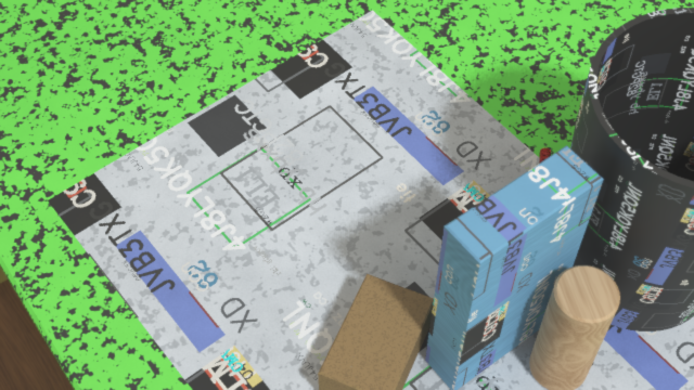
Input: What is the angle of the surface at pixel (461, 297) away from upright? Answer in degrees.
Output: 0 deg
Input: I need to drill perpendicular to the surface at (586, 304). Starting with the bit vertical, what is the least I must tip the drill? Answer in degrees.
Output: 0 deg
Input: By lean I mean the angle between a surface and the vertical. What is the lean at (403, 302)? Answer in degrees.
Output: 90 deg
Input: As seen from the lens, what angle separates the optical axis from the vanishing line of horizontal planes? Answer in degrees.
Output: 55 deg
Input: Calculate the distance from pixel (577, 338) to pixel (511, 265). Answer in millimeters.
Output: 53 millimeters
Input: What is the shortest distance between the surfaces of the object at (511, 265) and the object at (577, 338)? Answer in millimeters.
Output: 6 millimeters
